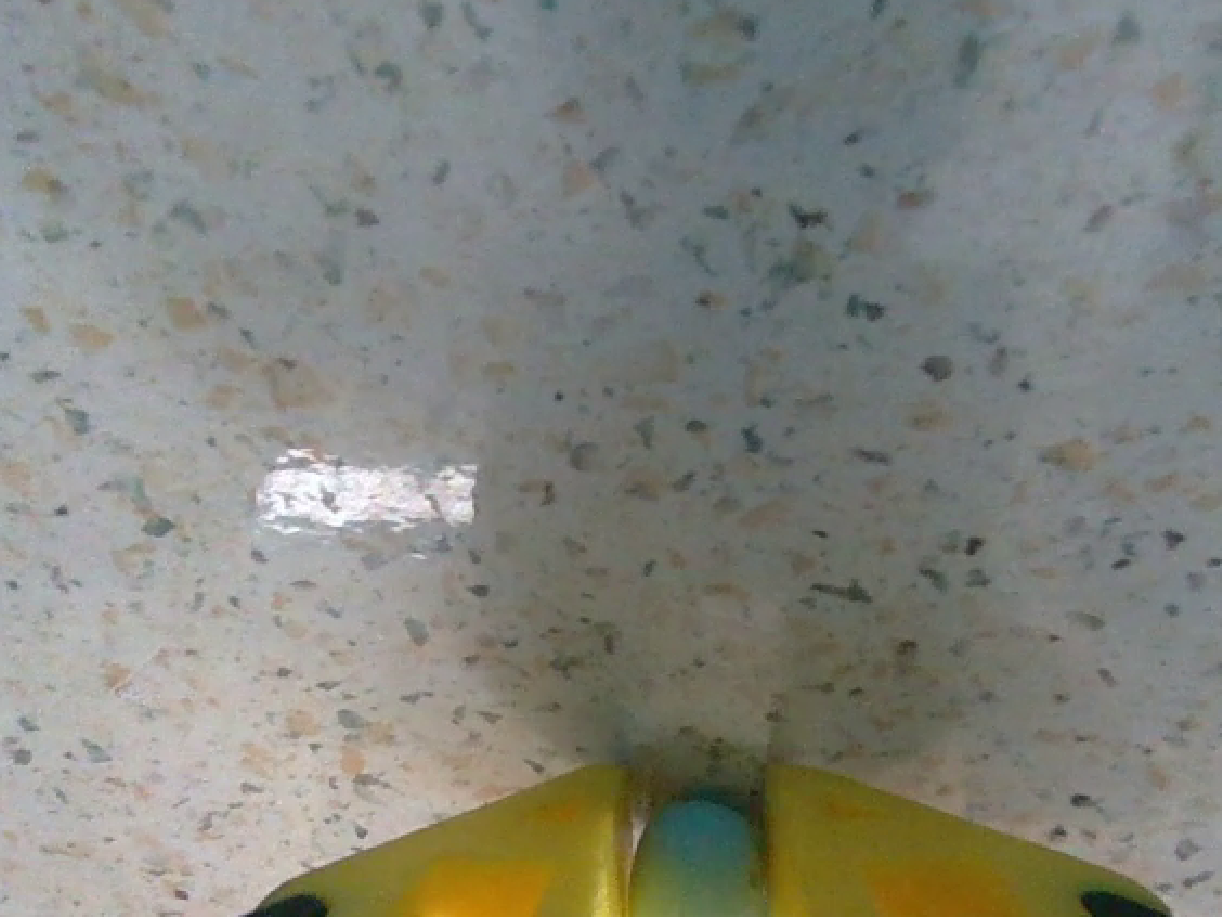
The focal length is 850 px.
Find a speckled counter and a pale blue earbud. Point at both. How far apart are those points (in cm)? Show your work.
Speckled counter: pixel (681, 354), depth ~ 6.8 cm
Pale blue earbud: pixel (700, 902), depth ~ 8.4 cm
Difference in the image plane ~ 5.2 cm
Depth difference = 8.4 - 6.8 = 1.6 cm
Distance = sqrt(difference in the image plane**2 + depth difference**2) = sqrt(5.2**2 + 1.6**2) = 5.4 cm
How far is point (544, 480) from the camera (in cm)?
7.5
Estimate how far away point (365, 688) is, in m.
0.089
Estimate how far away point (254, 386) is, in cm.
7.2
